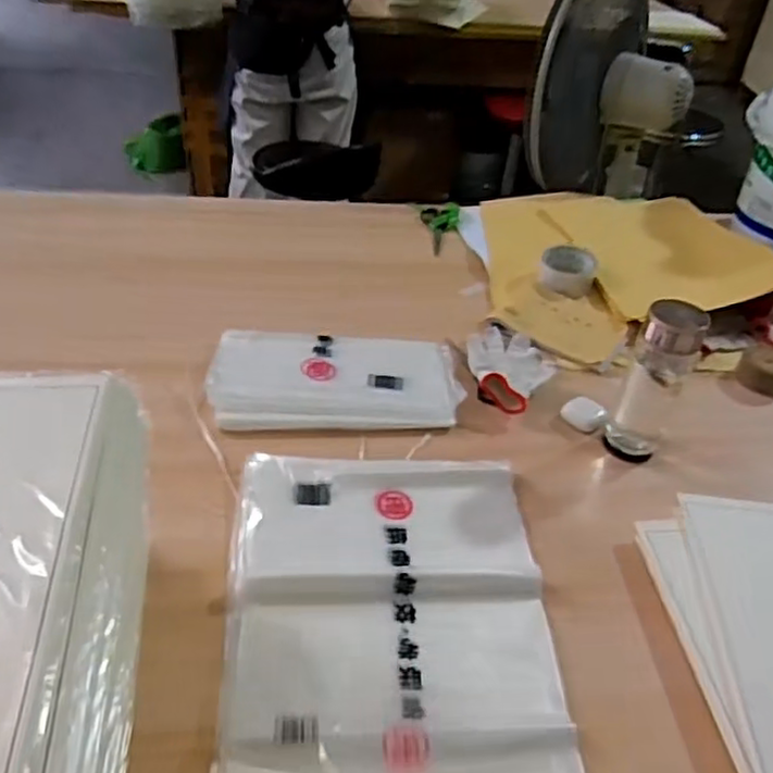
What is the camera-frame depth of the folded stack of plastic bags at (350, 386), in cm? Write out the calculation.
Edge pixels: (204, 383), (460, 384)
Physical size across the view: about 33.8 cm
Apparent size = sqrt((460 - 204)^2 + (384 - 383)^2) = 256 px
Focal length: about 730 px
Distance from the camera = focal length * physical size / apparent size = 730 * 33.8 / 256 = 96.4 cm
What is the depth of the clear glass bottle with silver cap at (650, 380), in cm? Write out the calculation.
Edge pixels: (685, 302), (625, 459)
Physical size across the view: about 19.9 cm
Apparent size = sqrt((685 - 625)^2 + (459 - 302)^2) = 168 px
Distance from the camera = focal length * physical size / apparent size = 730 * 19.9 / 168 = 86.5 cm
